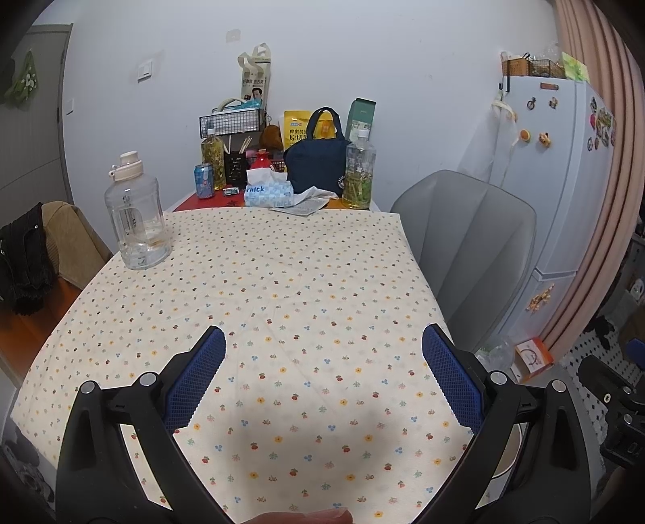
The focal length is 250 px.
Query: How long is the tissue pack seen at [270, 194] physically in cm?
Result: close to 13.8 cm
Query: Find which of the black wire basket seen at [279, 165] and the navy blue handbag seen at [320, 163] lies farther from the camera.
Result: Farther: the black wire basket
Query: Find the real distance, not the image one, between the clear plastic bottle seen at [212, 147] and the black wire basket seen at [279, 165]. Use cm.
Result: Just about 27.5 cm.
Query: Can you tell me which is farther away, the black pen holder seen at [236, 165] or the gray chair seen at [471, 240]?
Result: The black pen holder is further.
